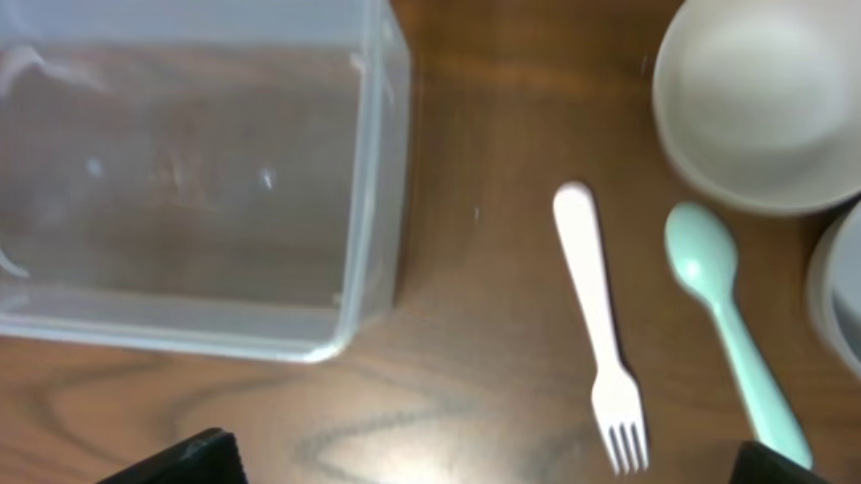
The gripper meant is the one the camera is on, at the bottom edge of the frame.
Question: Determine if the end effector, advanced 500 millimetres along its pointing direction, would still be short of the pale green spoon @ <699, 242>. Return JSON.
Answer: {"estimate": false}

Question: Quick one: lateral offset from the jaws to the pale green spoon @ <699, 242>, in millimetres? Return JSON. Count left as positive.
Answer: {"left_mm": -117}

